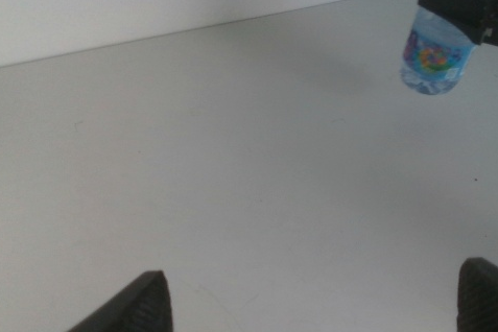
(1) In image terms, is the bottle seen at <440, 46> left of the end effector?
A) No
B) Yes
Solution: A)
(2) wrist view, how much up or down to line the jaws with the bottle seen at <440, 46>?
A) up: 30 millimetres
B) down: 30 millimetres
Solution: A)
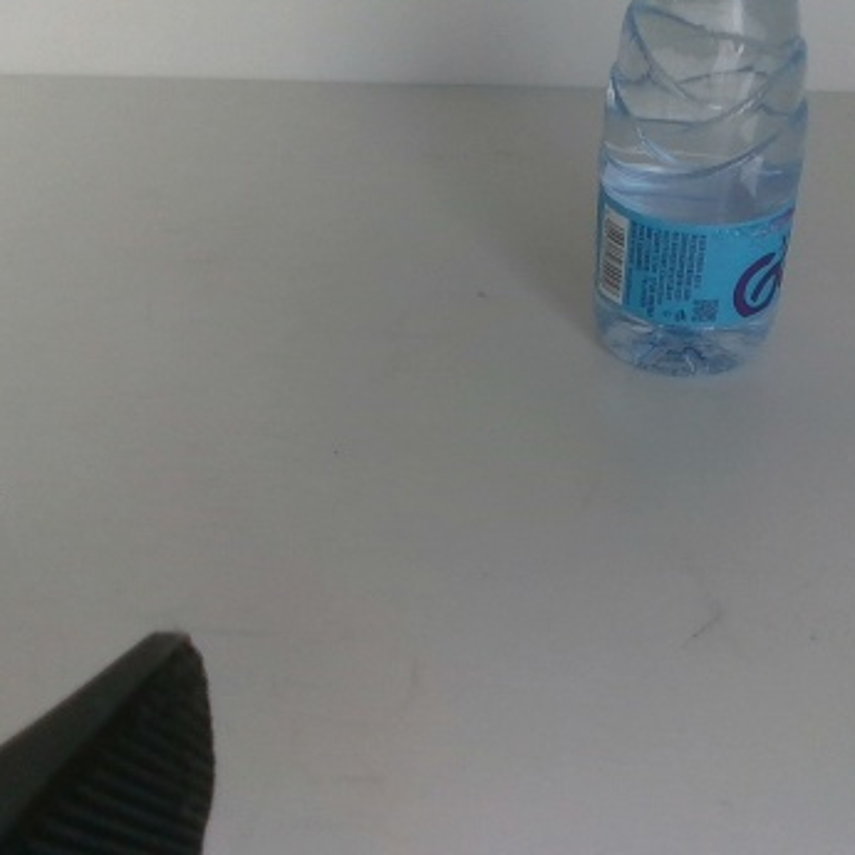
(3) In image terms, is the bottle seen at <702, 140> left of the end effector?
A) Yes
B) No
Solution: B)
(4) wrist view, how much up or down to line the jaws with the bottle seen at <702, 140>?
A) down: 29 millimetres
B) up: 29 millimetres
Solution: B)
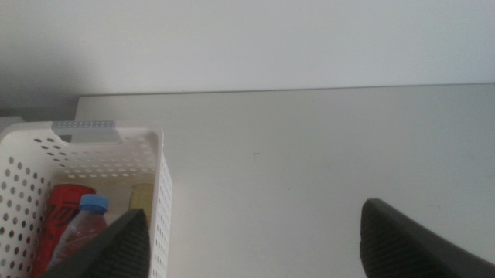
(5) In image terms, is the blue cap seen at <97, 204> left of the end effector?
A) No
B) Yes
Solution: B)
